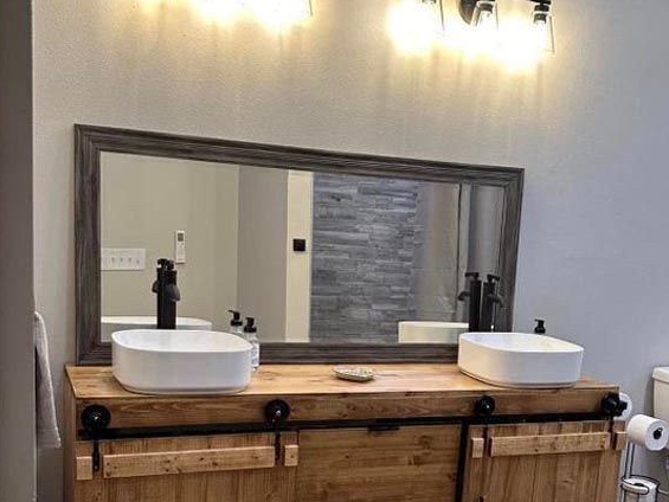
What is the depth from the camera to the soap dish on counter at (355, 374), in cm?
300.2
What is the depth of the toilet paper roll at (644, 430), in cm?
368.6
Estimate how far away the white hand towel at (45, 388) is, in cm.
167.9
